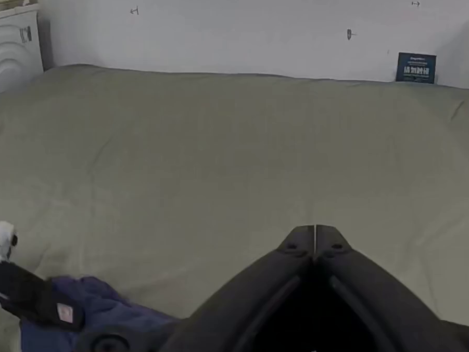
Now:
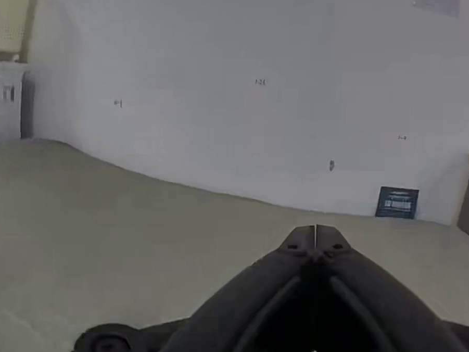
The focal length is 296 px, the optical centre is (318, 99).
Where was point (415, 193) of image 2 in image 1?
[432, 59]
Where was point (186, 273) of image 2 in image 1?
[219, 132]
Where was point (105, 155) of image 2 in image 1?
[128, 65]
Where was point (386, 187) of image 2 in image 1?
[404, 53]
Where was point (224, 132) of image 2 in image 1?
[240, 15]
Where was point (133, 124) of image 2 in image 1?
[151, 26]
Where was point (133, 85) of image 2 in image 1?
out of view
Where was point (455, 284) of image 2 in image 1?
out of view
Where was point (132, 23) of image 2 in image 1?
out of view
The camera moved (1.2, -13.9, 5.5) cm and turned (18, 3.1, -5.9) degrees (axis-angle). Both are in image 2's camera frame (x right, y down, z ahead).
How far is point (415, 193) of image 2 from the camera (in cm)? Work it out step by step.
Match in image 1: (432, 59)
Lens distortion: too large to triangulate
Depth by eye ≈ 117.9 cm
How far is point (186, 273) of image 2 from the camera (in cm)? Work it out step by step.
Match in image 1: (219, 132)
Lens distortion: too large to triangulate
Depth by eye ≈ 56.0 cm
